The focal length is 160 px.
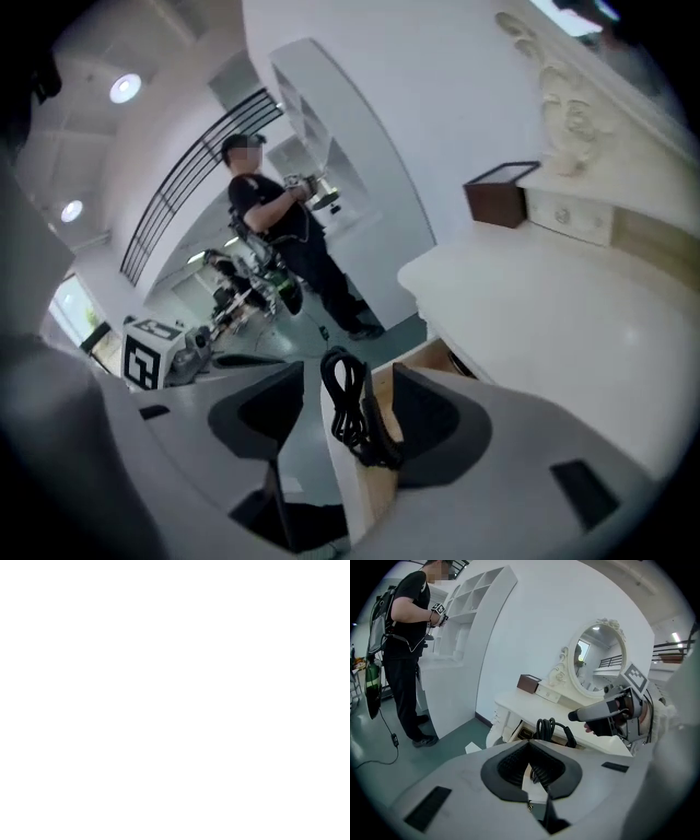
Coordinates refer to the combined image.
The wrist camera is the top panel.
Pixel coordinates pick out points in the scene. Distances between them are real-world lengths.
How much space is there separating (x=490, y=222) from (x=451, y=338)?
0.31 meters

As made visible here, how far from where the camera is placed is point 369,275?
100.3 centimetres

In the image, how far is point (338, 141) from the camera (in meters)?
0.65

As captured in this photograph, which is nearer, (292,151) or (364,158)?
(364,158)

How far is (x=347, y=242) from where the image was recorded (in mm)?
889

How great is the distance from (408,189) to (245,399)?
1016 millimetres

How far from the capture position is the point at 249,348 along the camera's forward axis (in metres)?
2.24

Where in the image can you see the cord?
[354, 421]

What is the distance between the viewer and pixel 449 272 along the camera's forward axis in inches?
11.10

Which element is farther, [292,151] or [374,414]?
[292,151]

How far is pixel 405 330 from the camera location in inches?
45.08

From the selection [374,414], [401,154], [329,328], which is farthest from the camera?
[329,328]

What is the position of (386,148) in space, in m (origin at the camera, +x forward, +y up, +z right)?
(0.698, 0.693, 0.190)

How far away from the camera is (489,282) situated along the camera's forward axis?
21.2cm

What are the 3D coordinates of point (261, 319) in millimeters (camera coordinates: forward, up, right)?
(2827, -658, -1624)

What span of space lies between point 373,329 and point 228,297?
325.8 centimetres

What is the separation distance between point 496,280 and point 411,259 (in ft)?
2.71

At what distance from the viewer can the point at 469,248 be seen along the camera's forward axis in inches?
11.43
